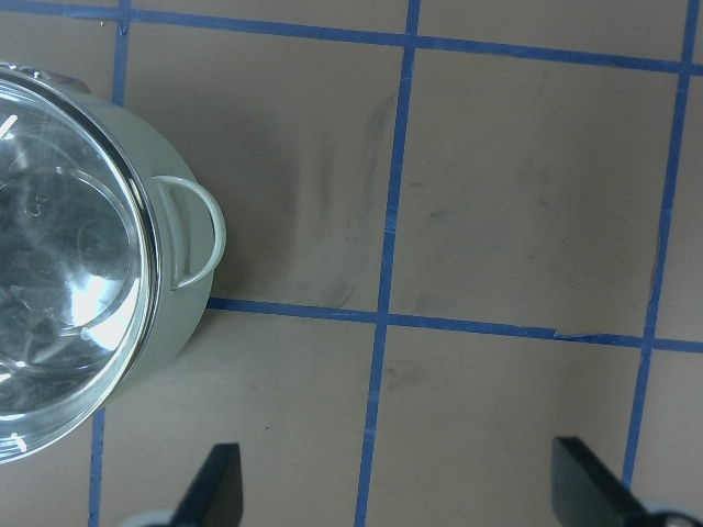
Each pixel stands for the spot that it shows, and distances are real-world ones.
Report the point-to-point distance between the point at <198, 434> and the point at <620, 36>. They're about 50.1 cm apart.
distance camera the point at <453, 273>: Around 44.1 cm.
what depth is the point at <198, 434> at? Estimated at 45.4 cm.
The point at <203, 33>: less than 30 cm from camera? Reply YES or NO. NO
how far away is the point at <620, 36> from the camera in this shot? I'd estimate 42.4 cm.
